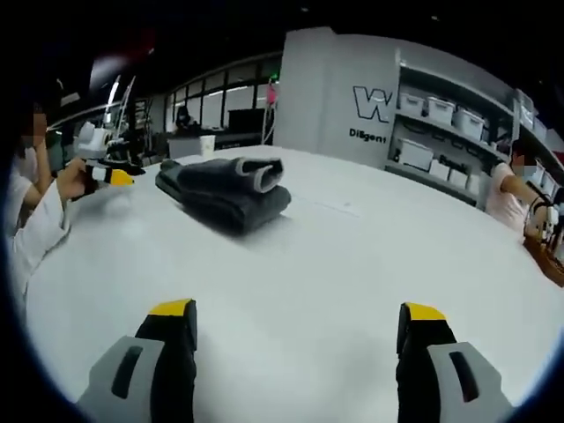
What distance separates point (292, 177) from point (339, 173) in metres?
0.21

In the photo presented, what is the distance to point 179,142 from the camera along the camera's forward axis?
2.23 meters

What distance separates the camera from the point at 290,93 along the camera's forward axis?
7.538 feet

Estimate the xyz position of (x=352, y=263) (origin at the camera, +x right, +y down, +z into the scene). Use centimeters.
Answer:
(6.9, 5.1, 20.4)

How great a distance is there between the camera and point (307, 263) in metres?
0.20

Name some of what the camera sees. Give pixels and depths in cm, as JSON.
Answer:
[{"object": "towel", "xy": [225, 189], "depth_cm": 21.7}]

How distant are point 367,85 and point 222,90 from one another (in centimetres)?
348.7

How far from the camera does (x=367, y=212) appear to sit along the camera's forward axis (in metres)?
0.34

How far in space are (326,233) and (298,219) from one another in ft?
0.17

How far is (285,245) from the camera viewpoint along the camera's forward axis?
0.737ft

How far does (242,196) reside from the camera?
0.698 feet

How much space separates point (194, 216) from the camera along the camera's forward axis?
0.857ft

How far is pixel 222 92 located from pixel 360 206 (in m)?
4.86

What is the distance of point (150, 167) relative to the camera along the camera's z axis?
539mm

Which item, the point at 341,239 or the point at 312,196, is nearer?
the point at 341,239

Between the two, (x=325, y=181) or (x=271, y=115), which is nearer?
(x=325, y=181)

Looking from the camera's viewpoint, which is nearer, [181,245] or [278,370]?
[278,370]

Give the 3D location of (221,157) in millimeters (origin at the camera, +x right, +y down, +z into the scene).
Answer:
(-291, -256, 698)
